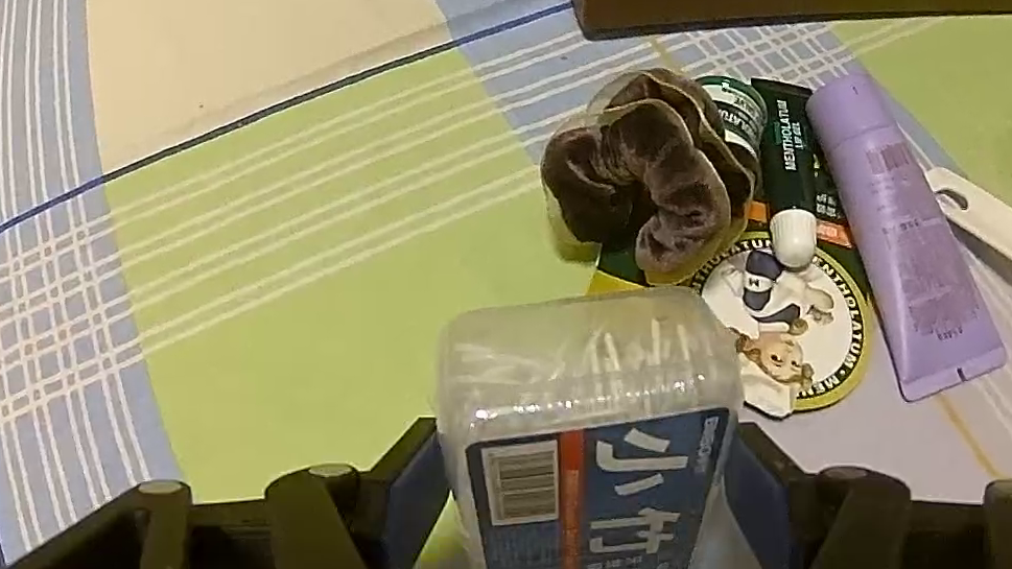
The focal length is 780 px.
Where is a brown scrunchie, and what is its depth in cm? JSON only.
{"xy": [654, 170], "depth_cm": 19.3}
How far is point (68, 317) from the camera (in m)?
0.203
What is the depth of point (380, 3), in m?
0.275
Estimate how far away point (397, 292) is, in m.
0.221
